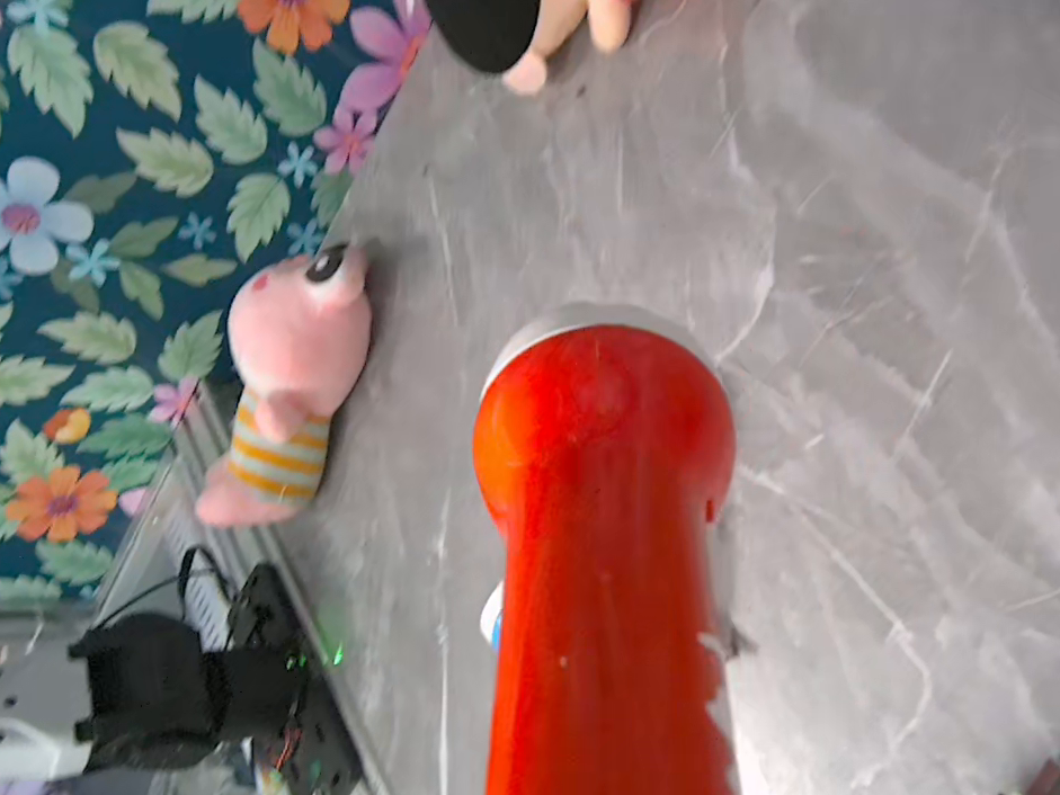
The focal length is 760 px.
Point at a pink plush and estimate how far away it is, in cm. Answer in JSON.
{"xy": [301, 313], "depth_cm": 52.6}
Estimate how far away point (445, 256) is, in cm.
54.4
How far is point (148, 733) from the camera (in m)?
0.491
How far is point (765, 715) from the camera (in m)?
0.361
